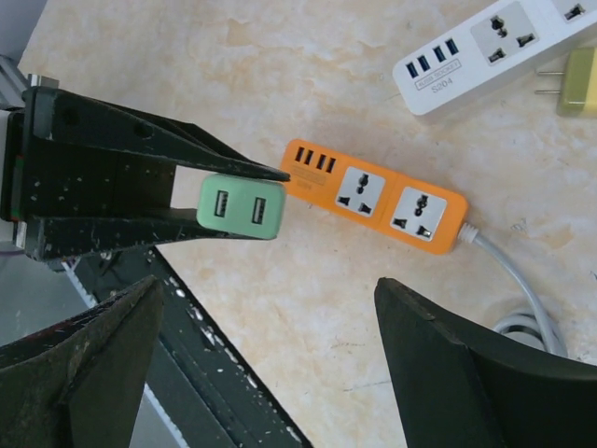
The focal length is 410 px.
The left gripper takes the green plug and the right gripper takes the orange power strip, both held across their width. Which gripper is closed further, right arm or left arm? Format: JSON

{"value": "left arm"}

If the orange power strip and the green plug were each laid flat in a case, which would need the longer case, the green plug or the orange power strip? Format: JSON

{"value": "the orange power strip"}

Which direction, right or left, in the image should the green plug be carried to place it onto the orange power strip? Format: JSON

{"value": "right"}

Would lifting the orange power strip straight up in the picture leave it on the right side of the image? Format: JSON

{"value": "yes"}

